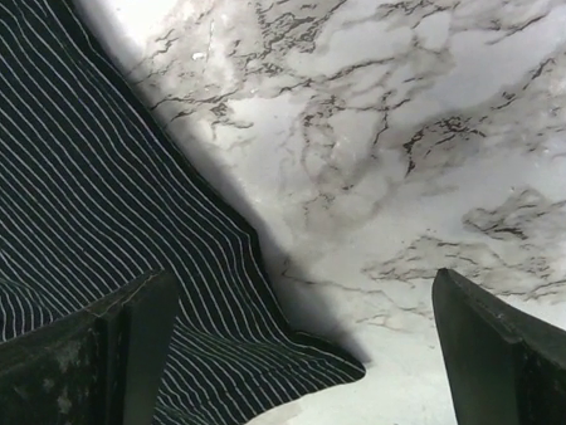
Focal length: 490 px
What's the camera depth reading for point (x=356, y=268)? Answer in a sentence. It's about 18.0 cm away.
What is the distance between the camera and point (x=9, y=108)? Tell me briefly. Somewhere near 18.3 cm.
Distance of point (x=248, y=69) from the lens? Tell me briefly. Roughly 15.6 cm from the viewpoint.
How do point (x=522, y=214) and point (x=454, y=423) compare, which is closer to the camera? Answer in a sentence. Point (x=522, y=214) is nearer.
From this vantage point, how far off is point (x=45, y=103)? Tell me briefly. Around 17.9 cm.
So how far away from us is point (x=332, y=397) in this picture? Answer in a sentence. That's 21.7 cm.
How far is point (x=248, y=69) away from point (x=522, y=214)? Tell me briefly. Just about 9.8 cm.
